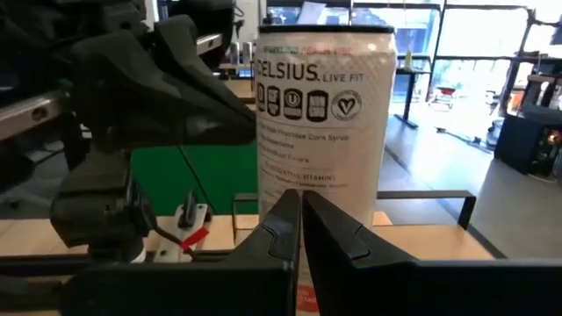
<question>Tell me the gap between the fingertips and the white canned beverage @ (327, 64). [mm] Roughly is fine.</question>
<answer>51 mm.</answer>
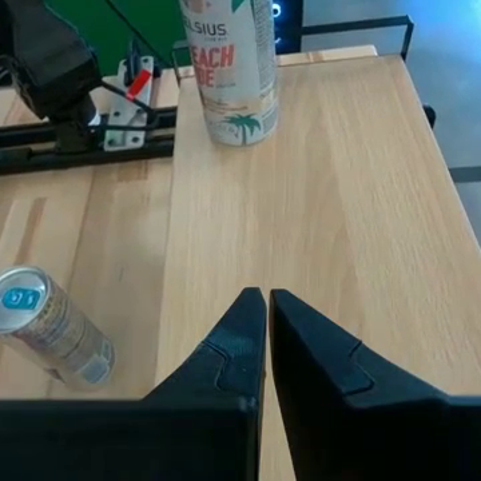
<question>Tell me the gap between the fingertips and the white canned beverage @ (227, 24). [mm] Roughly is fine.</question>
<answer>202 mm.</answer>
